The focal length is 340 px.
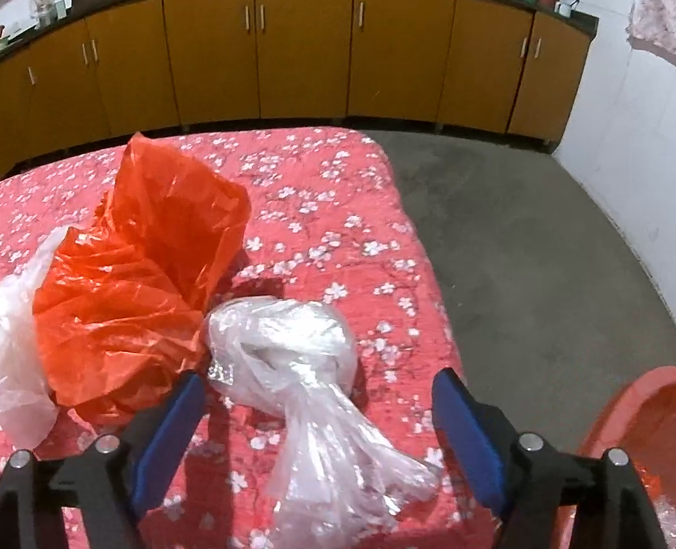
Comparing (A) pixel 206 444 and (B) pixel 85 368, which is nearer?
(B) pixel 85 368

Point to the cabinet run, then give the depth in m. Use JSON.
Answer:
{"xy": [299, 47], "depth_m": 1.130}

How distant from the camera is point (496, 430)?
7.5 centimetres

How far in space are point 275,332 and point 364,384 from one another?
0.045 metres

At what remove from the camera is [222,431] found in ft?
0.376

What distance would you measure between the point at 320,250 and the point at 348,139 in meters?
0.146

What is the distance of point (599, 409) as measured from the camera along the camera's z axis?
0.609 meters

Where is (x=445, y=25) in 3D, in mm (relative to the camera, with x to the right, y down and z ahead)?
(449, -1011, 1060)

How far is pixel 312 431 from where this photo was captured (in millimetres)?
92

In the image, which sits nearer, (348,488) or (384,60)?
(348,488)

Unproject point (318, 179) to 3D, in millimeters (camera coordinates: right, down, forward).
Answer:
(-13, -67, 233)

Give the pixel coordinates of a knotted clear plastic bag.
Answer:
[299,385]

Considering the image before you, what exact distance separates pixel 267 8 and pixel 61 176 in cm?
118.3

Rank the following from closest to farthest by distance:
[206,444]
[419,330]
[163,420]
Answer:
1. [163,420]
2. [206,444]
3. [419,330]

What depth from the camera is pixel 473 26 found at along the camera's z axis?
1.048 m

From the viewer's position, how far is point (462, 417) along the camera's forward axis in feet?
0.283

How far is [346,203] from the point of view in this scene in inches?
8.48

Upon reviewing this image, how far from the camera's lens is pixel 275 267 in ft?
0.571

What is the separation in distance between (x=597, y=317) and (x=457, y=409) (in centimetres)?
103.8
